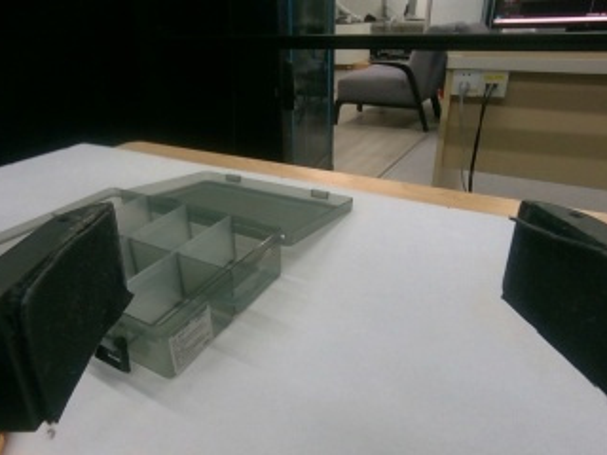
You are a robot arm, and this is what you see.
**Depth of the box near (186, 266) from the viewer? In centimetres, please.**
28.2 cm.

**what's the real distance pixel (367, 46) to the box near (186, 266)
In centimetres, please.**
107.4 cm.

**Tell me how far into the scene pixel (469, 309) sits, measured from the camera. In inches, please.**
11.3 in.

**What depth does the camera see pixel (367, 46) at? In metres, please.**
1.174 m.

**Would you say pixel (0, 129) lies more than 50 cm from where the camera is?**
Yes.

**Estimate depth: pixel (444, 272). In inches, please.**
13.0 in.

